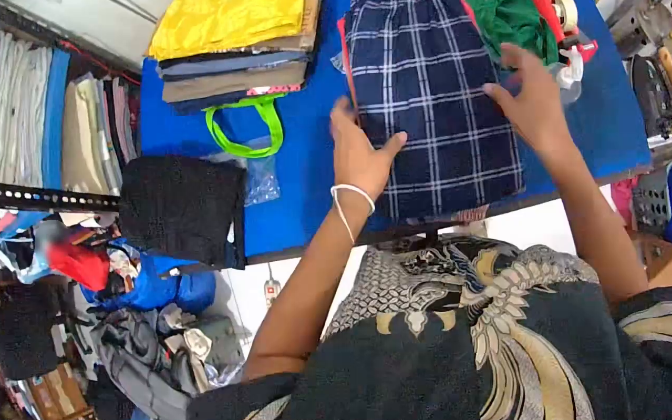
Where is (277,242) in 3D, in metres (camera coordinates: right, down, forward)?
(-0.114, 0.064, 0.625)

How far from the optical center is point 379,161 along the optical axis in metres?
0.344

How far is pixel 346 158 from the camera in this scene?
34.9 centimetres

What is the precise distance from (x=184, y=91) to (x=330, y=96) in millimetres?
310

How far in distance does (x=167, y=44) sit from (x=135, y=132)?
15.61 inches

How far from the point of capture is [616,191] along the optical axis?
98.4 centimetres

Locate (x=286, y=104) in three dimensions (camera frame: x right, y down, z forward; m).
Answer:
(-0.098, -0.202, 0.599)

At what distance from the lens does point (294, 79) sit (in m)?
0.537

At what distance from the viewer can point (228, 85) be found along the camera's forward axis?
567 millimetres

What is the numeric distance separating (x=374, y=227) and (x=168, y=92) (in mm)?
539

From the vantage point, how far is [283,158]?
1.982 feet

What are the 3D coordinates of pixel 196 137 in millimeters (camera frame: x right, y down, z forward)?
(-298, -146, 627)

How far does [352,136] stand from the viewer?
0.351 metres

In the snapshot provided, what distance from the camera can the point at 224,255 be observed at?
625 mm

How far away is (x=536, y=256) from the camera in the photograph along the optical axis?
10.59 inches
